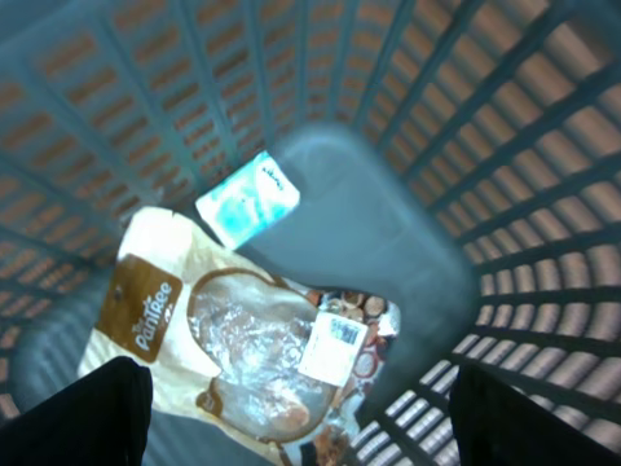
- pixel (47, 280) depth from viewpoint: 300 millimeters
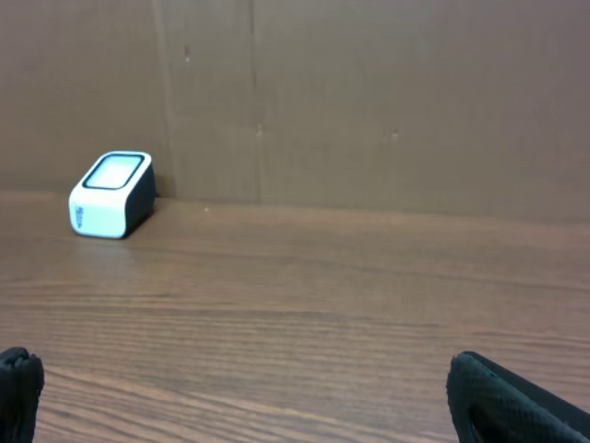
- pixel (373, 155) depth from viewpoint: 598 millimeters
